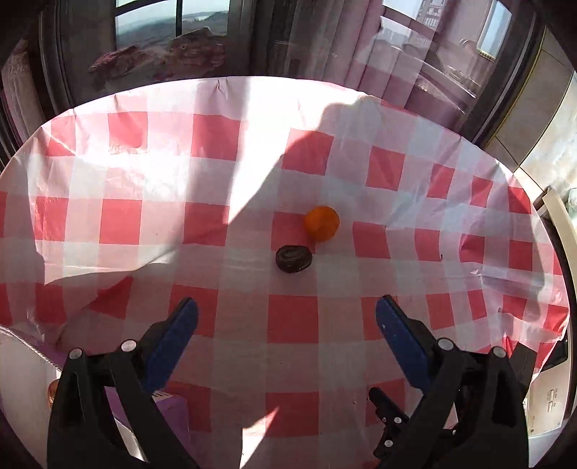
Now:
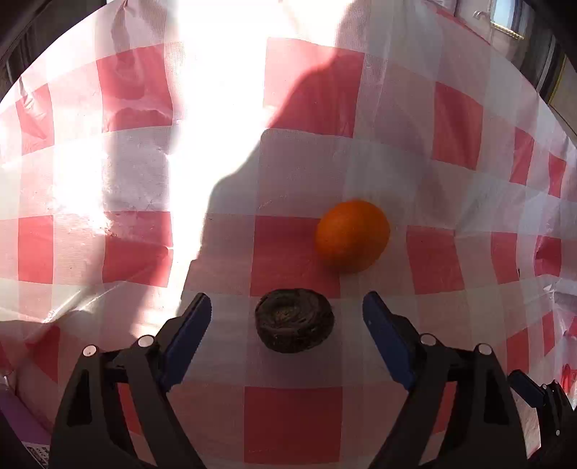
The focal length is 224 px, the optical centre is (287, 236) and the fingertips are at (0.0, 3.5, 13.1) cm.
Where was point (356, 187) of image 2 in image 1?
[324, 199]
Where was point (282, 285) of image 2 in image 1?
[287, 244]
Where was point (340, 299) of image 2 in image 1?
[315, 254]
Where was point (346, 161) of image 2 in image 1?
[320, 186]
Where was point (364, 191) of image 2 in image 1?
[328, 201]
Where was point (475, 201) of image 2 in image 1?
[399, 209]
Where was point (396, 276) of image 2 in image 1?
[345, 246]
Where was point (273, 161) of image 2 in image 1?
[285, 184]
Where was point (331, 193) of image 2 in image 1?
[312, 202]
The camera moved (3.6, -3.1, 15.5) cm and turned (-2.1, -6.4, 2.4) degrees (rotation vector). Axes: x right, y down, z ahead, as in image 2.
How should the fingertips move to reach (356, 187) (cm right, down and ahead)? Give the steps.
Match in image 1: (324, 199)
Lens distortion: small
Without the rotation = (324, 199) rotated by (2.1, 6.4, -2.4) degrees = (349, 187)
Shift in x = 349 − 356 = -7 px, too small to triangulate
Depth by eye ≈ 16.0 cm
Right of the camera ≈ 5.2 cm
Down from the camera ≈ -3.7 cm
From the fingertips = (right, down, depth) − fingertips = (5.2, -3.7, 16.0) − (0.0, 3.5, 13.1) = (5.2, -7.2, 2.9) cm
Is that point where the fingertips would close? no
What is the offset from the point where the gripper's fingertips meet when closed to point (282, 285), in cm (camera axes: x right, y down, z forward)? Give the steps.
Match in image 1: (287, 244)
Lens distortion: small
Without the rotation = (287, 244) rotated by (2.1, 6.4, -2.4) degrees = (312, 235)
Shift in y = 235 − 285 = -50 px
Pixels from centre = 235 − 236 = -1 px
Depth = (focal length × move down − pixels from centre × move ahead) ÷ shift = (224 × (-3.1) − (-1) × 15.5) ÷ (-50) = (-694.4 − (-15.5)) ÷ (-50) = -678.9 ÷ (-50) = 13.6 cm
Right of the camera = (x − centre x) × depth ÷ focal length = (282 − 287) × 13.6 ÷ 224 = -0.3 cm
Down from the camera = (y − centre y) × depth ÷ focal length = (285 − 236) × 13.6 ÷ 224 = 3.0 cm
From the fingertips = (right, down, depth) − fingertips = (-0.3, 3.0, 13.6) − (0.0, 3.5, 13.1) = (-0.3, -0.5, 0.5) cm
Is that point where the fingertips would close? maybe
